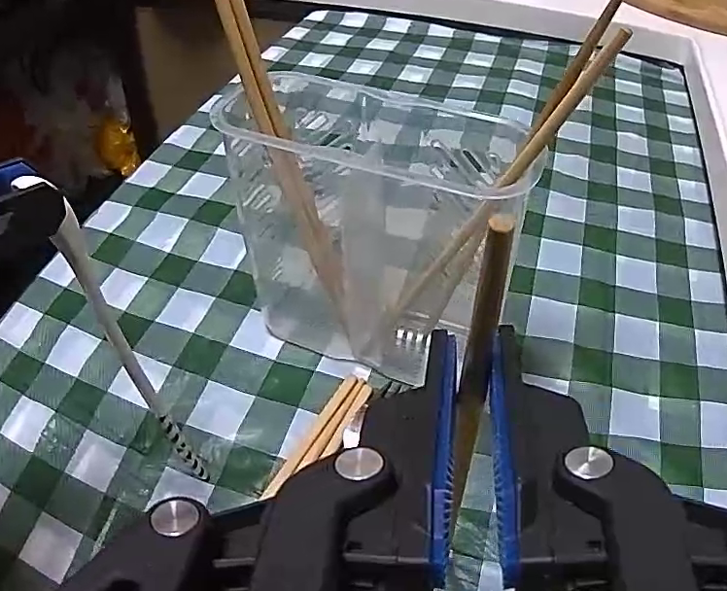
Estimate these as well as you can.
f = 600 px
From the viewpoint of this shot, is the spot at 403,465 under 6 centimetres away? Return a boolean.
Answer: false
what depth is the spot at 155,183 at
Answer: Close to 47.8 centimetres.
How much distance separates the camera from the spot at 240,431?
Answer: 32.5 centimetres from the camera.
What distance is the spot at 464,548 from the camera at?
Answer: The depth is 27.5 centimetres.
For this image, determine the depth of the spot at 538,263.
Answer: I'd say 40.3 centimetres.
